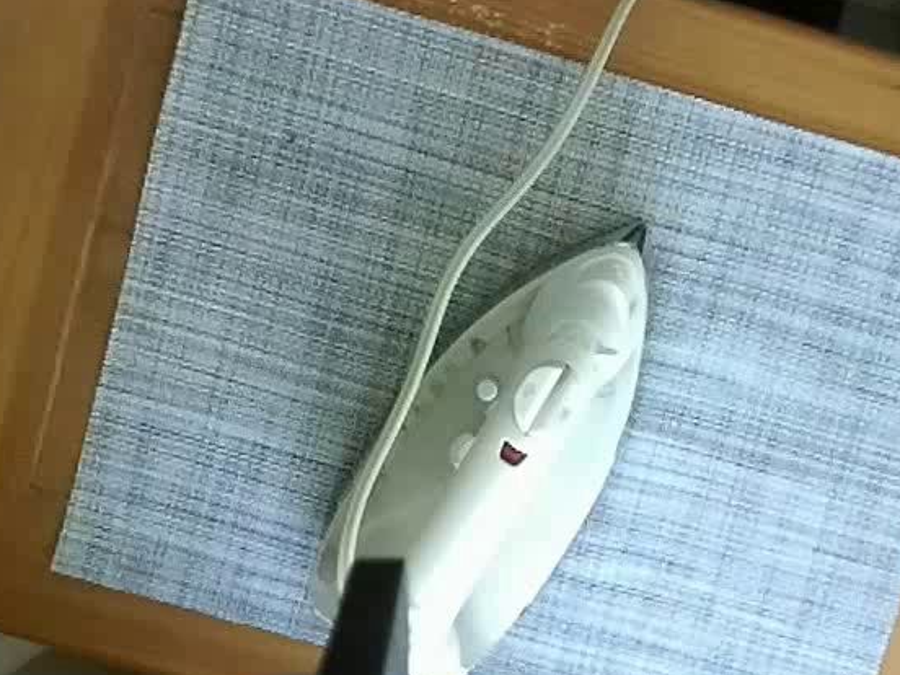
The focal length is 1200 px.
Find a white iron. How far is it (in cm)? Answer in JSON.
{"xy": [502, 455], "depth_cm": 51.5}
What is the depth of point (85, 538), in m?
0.65
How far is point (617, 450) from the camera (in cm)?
63.8
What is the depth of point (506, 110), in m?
0.62
